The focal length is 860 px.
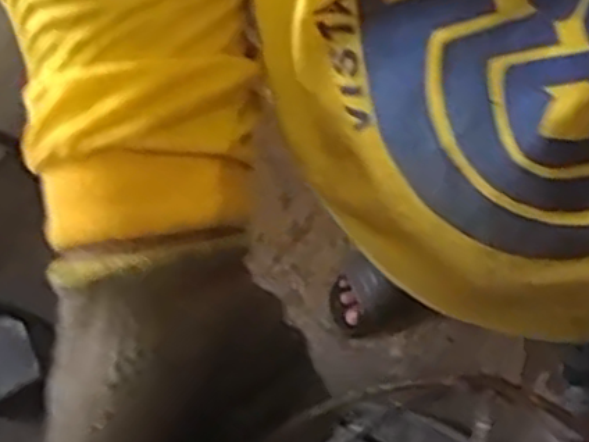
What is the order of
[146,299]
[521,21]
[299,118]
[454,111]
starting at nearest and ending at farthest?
1. [521,21]
2. [454,111]
3. [146,299]
4. [299,118]

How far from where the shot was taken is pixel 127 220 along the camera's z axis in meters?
0.325

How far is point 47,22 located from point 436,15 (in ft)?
0.486

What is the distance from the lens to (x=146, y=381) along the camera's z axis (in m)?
0.318

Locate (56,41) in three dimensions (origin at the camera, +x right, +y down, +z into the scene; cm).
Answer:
(-8.5, -6.6, 33.2)

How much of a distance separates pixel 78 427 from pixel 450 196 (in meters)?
0.150

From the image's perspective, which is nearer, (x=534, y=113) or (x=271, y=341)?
(x=534, y=113)

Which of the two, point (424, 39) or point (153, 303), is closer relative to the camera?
point (424, 39)

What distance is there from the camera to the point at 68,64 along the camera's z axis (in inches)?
13.00

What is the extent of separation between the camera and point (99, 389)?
316 mm

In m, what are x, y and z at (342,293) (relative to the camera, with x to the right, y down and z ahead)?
(0.071, 0.105, 1.257)

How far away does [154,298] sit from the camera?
0.323 metres

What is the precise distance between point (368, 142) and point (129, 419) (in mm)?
127

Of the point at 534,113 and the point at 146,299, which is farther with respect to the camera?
the point at 146,299

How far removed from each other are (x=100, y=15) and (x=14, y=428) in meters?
1.035

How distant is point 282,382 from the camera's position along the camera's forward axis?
36.3 centimetres

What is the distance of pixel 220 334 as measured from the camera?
1.086 feet

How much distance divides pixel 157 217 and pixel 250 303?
0.048 meters

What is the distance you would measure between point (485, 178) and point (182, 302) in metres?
0.120

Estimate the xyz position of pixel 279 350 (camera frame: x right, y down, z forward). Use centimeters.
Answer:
(-0.5, 5.2, 35.8)

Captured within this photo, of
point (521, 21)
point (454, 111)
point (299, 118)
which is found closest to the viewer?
point (521, 21)

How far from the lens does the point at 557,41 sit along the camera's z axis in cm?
24.3

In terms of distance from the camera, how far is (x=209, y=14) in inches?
13.43
